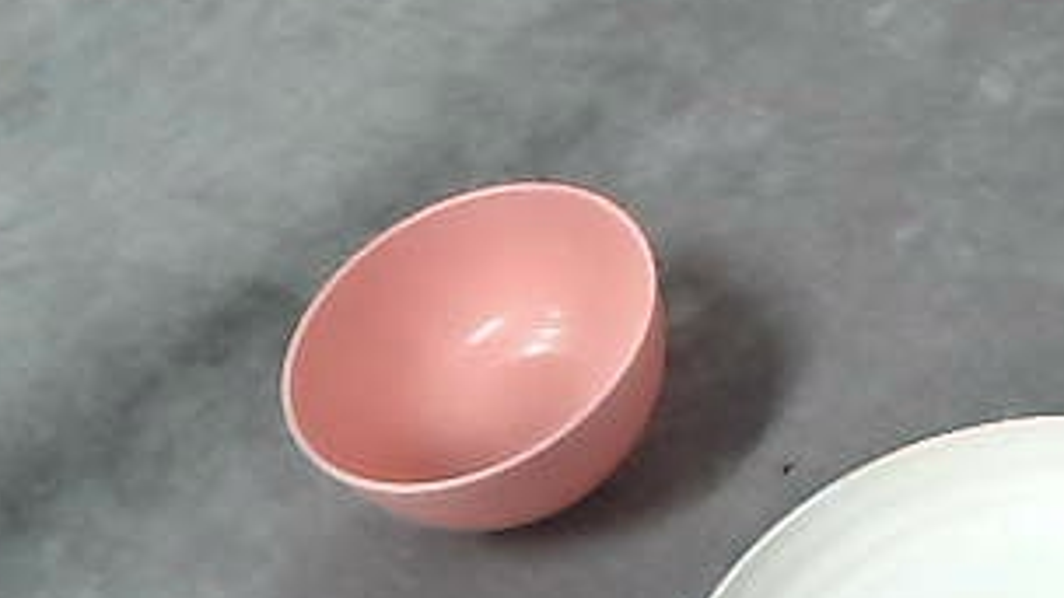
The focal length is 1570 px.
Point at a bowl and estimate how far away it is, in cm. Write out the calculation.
Position in the image: (474, 368)
Edges: (281, 390), (661, 332)
Size in the image = √((661 − 281)² + (390 − 332)²) = 384 px
True size ≈ 12.1 cm
Distance = focal length × true size / size in the image = 1570 × 12.1 / 384 = 49.5 cm
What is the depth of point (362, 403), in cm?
50.5
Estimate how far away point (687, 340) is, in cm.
52.4
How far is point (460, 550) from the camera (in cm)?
49.6
